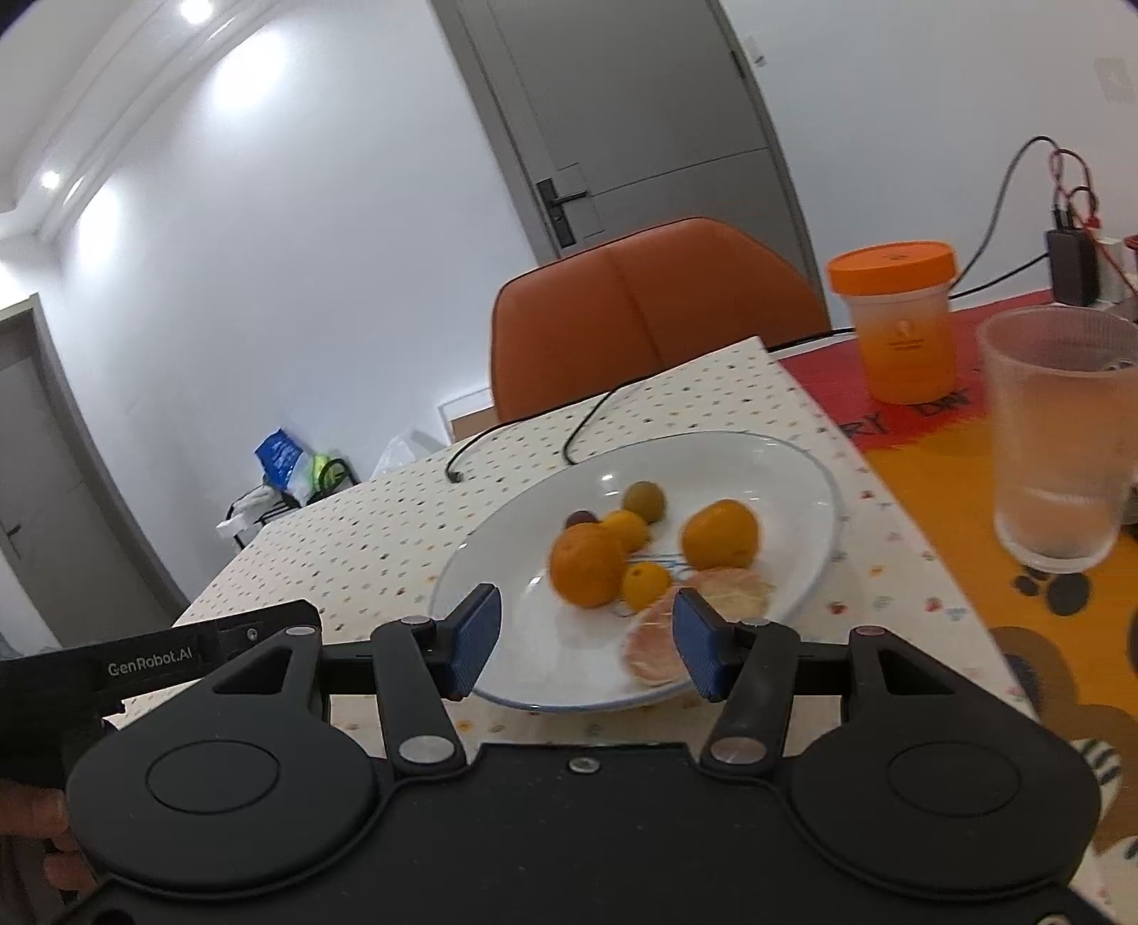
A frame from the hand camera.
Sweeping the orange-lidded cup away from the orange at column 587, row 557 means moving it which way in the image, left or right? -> Right
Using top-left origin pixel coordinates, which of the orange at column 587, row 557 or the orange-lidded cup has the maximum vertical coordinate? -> The orange
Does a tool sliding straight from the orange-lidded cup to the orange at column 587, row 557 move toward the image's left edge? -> Yes
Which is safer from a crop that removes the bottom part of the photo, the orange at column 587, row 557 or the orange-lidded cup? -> The orange-lidded cup
